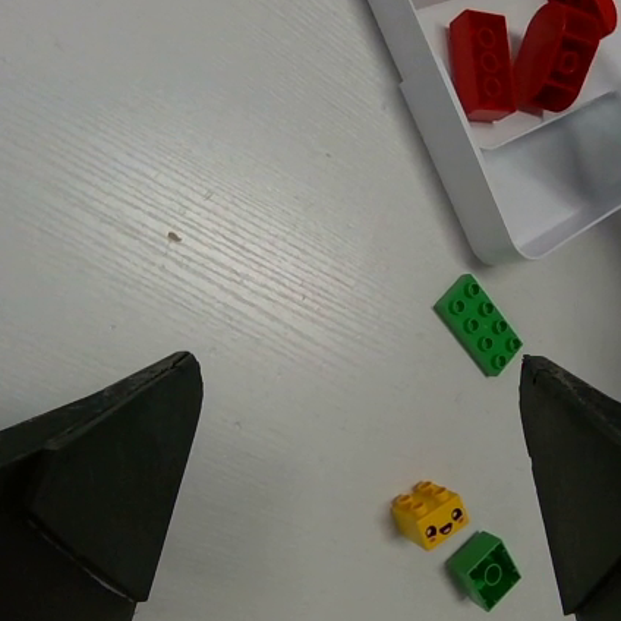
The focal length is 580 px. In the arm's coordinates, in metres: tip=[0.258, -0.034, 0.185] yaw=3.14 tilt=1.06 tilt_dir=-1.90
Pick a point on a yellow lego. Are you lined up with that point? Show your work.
Yellow lego: pixel (429, 513)
Where the gripper would land if lowered vertically: (206, 361)
Offset right in the picture: about 0.120 m
Offset up in the picture: about -0.086 m
Picture right, in the arm's axes = (cos(yaw), sin(yaw)) = (cos(3.14), sin(3.14)) = (-1.000, 0.002)
Picture up, in the arm's axes = (-sin(yaw), cos(yaw)) = (-0.002, -1.000)
Move = offset right * picture right + offset up * picture up = 0.120 * (-1.000, 0.002) + (-0.086) * (-0.002, -1.000) = (-0.120, 0.086) m
Target = tip + move = (0.258, -0.034) + (-0.120, 0.086) = (0.138, 0.052) m
Length of the move = sqrt((-0.120)^2 + 0.086^2) = 0.148 m
Lined up (within 0.02 m)? 0.148 >= 0.02, so no
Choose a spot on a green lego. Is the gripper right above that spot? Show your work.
Green lego: pixel (466, 308)
Where the gripper would land if lowered vertically: (206, 361)
Offset right in the picture: about 0.159 m
Offset up in the picture: about 0.033 m
Picture right, in the arm's axes = (cos(yaw), sin(yaw)) = (cos(3.14), sin(3.14)) = (-1.000, 0.002)
Picture up, in the arm's axes = (-sin(yaw), cos(yaw)) = (-0.002, -1.000)
Move = offset right * picture right + offset up * picture up = 0.159 * (-1.000, 0.002) + 0.033 * (-0.002, -1.000) = (-0.159, -0.033) m
Target = tip + move = (0.258, -0.034) + (-0.159, -0.033) = (0.099, -0.067) m
Length of the move = sqrt((-0.159)^2 + (-0.033)^2) = 0.162 m
Lined up (within 0.02 m)? 0.162 >= 0.02, so no
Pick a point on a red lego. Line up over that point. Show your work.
Red lego: pixel (479, 40)
Where the gripper would land if lowered vertically: (206, 361)
Offset right in the picture: about 0.155 m
Offset up in the picture: about 0.201 m
Picture right, in the arm's axes = (cos(yaw), sin(yaw)) = (cos(3.14), sin(3.14)) = (-1.000, 0.002)
Picture up, in the arm's axes = (-sin(yaw), cos(yaw)) = (-0.002, -1.000)
Move = offset right * picture right + offset up * picture up = 0.155 * (-1.000, 0.002) + 0.201 * (-0.002, -1.000) = (-0.155, -0.201) m
Target = tip + move = (0.258, -0.034) + (-0.155, -0.201) = (0.103, -0.235) m
Length of the move = sqrt((-0.155)^2 + (-0.201)^2) = 0.254 m
Lined up before the move (within 0.02 m)? 0.254 >= 0.02, so no
